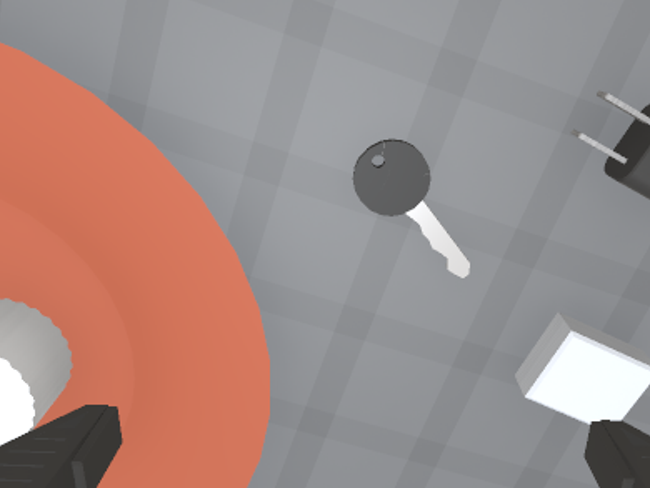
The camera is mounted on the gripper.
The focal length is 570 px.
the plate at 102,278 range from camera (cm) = 19.3
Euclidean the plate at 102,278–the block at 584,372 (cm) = 16.1
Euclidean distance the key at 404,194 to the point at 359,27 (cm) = 5.1
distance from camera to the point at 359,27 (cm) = 16.4
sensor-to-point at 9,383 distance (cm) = 17.9
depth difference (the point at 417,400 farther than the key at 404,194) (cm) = 3.2
